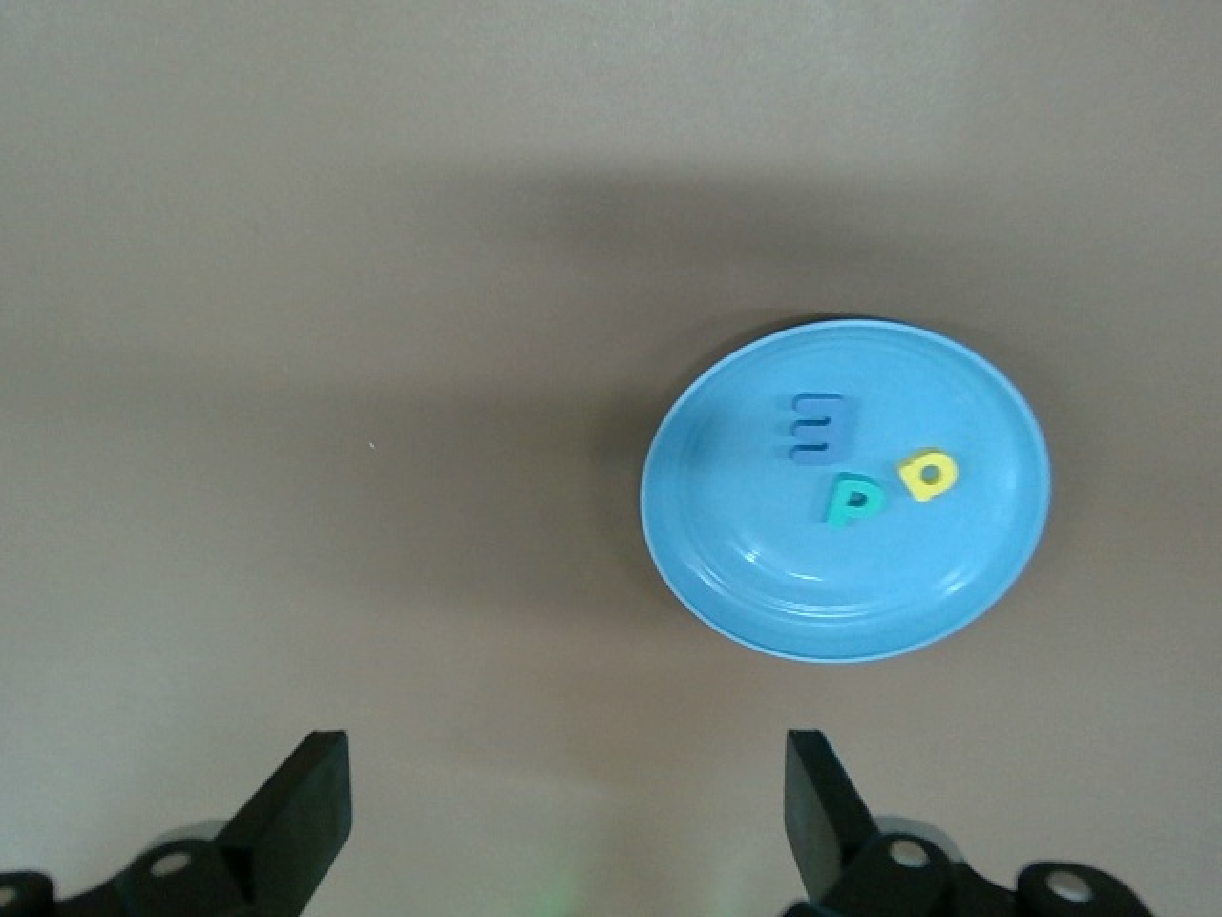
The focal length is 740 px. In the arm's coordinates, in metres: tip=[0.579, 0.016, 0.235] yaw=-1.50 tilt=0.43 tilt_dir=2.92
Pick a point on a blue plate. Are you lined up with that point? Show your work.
Blue plate: pixel (846, 486)
Spot straight below the gripper: (656, 362)
Error right in the picture ~ 0.098 m
Error up in the picture ~ -0.057 m
Picture right, in the arm's axes = (cos(yaw), sin(yaw)) = (cos(-1.50), sin(-1.50)) = (0.071, -0.997)
Picture up, in the arm's axes = (-sin(yaw), cos(yaw)) = (0.997, 0.071)
Move = error right * picture right + error up * picture up = 0.098 * (0.071, -0.997) + (-0.057) * (0.997, 0.071) = (-0.050, -0.102) m
Target = tip + move = (0.579, 0.016) + (-0.050, -0.102) = (0.529, -0.086) m
Length of the move = sqrt((-0.050)**2 + (-0.102)**2) = 0.114 m
Lined up (within 0.02 m)? 0.114 >= 0.02, so no
